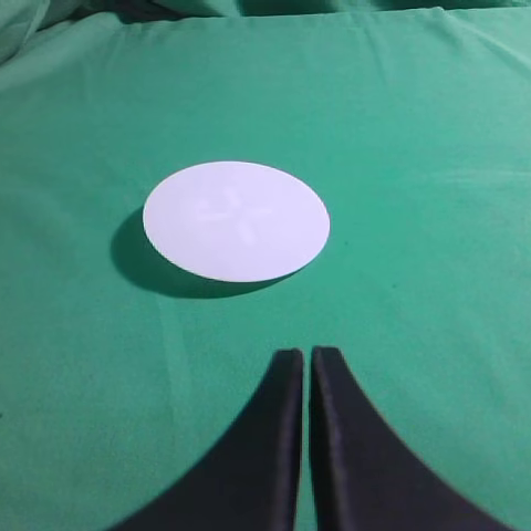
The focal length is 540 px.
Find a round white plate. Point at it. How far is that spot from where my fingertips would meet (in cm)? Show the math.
Where the fingertips would meet: at (310, 390), depth ≈ 12.0 cm
Round white plate: at (231, 221), depth ≈ 34.3 cm
Forward = object depth - fingertip depth = 34.3 - 12.0 = 22.3 cm
Right of the fingertips ≈ -4.5 cm
Down from the fingertips ≈ -4.8 cm
Total distance = √(forward² + right² + down²) = √(22.3² + (-4.5)² + (-4.8)²) = 23.3 cm
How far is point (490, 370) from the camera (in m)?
0.265
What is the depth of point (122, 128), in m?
0.450
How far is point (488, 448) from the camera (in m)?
0.234
